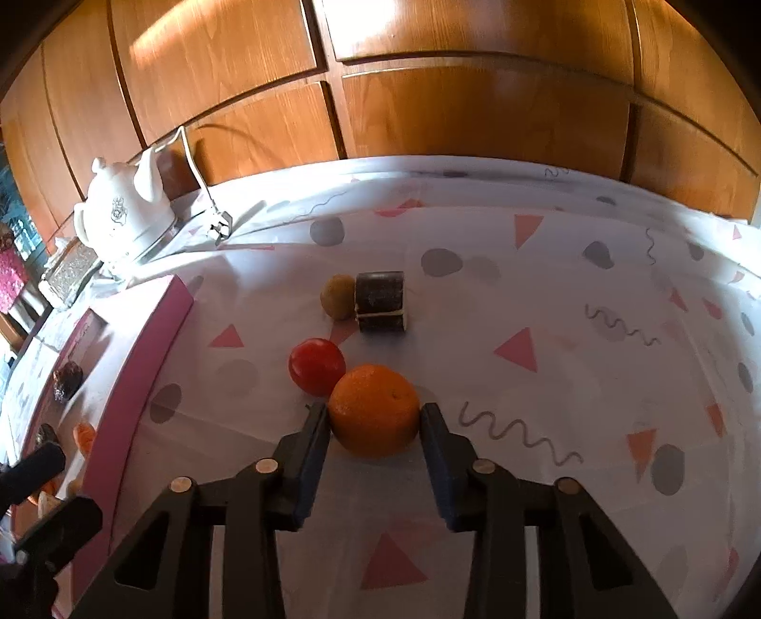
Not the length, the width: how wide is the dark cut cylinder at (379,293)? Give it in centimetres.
Approximately 2.6 cm.

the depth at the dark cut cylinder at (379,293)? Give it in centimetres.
Approximately 15.2 cm.

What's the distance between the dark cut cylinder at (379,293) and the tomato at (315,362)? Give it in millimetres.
Approximately 48 mm.

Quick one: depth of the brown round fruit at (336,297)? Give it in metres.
Approximately 0.174 m.

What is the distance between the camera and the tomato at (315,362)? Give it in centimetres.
Approximately 14.1 cm.

